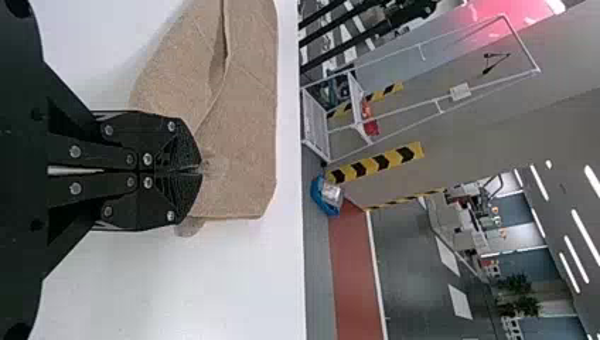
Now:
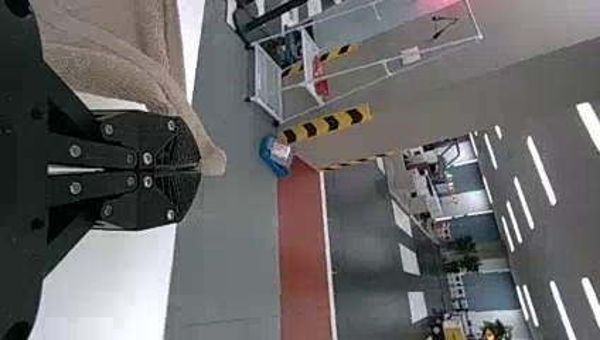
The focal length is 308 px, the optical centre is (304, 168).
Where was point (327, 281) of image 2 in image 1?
[381, 328]
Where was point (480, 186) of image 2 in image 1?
[529, 218]
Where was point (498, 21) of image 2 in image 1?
[555, 54]
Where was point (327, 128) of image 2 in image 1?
[377, 167]
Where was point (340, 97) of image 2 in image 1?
[389, 136]
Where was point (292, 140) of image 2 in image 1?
[340, 181]
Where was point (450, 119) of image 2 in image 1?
[507, 154]
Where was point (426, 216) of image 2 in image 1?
[472, 252]
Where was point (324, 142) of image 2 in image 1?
[374, 181]
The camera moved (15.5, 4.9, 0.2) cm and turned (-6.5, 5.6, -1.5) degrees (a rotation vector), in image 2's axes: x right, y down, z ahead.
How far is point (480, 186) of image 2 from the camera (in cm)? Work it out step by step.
Match in image 1: (529, 218)
Lens distortion: small
With the camera's turn undone = (529, 218) rotated by (6.5, -5.6, 1.5) degrees = (483, 186)
Shift in x = 483 − 480 = 3 px, too small to triangulate
Depth ≈ 1301.7 cm
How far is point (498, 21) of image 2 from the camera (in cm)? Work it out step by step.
Match in image 1: (555, 54)
Lens distortion: small
With the camera's turn undone = (555, 54) rotated by (6.5, -5.6, 1.5) degrees = (522, 29)
Shift in x = 522 − 498 = 24 px
Pixels from centre = 522 − 304 = 218 px
Depth = (focal length × move right − pixels from centre × move ahead) ÷ shift = (308 × 15.5 − 218 × 0.2) ÷ 24 = (4774 − 43.6) ÷ 24 = 4730.4 ÷ 24 = 197.1 cm
